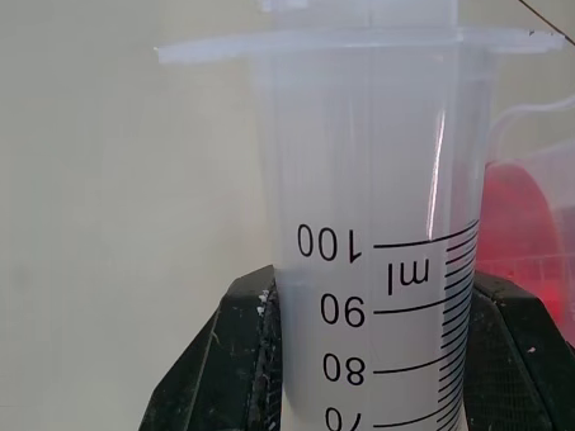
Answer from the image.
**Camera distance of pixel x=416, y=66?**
6.9 cm.

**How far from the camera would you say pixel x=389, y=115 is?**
6.9 cm.

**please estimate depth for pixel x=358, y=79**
6.9 cm.

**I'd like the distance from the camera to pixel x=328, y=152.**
7.1 cm.

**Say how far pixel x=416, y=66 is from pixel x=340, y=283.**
3.3 cm.

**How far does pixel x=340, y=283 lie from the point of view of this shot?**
7.4 cm.

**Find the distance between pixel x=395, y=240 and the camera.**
7.2 cm.

